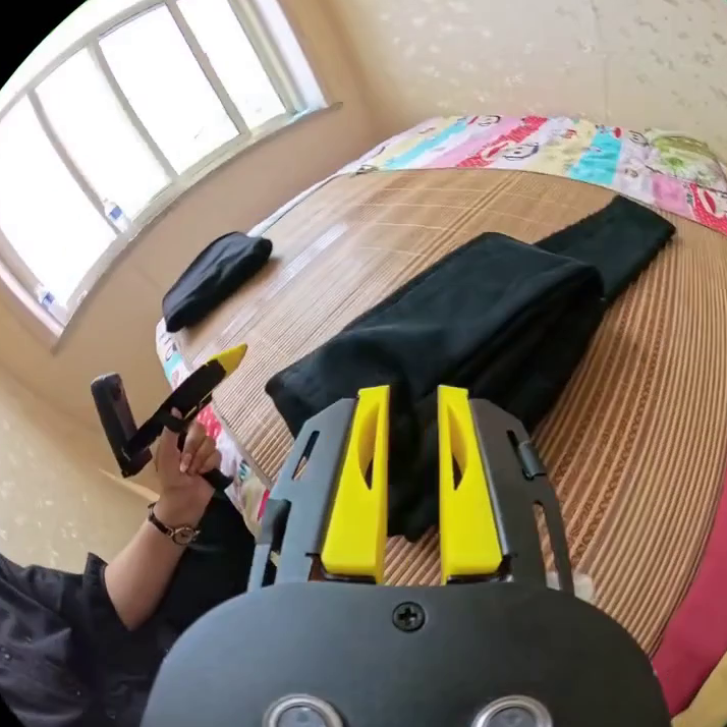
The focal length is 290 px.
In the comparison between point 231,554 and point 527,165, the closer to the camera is point 231,554.
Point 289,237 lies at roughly 815 millimeters from the camera.
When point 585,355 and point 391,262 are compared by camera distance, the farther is point 391,262.
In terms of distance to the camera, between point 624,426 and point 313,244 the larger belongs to point 313,244.
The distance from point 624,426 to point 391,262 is 457 millimeters.
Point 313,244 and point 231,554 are 689 millimeters apart.
